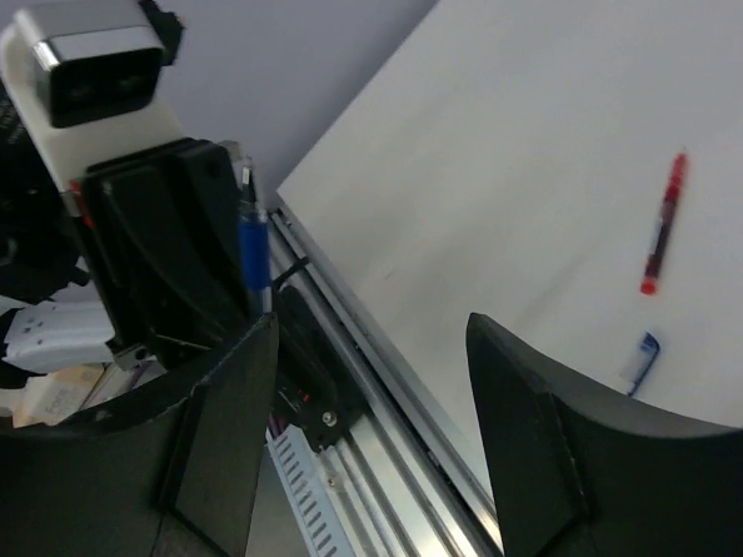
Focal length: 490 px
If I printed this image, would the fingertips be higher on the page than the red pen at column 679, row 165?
No
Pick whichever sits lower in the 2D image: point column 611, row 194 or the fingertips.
The fingertips
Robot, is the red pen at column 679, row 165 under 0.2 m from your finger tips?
No
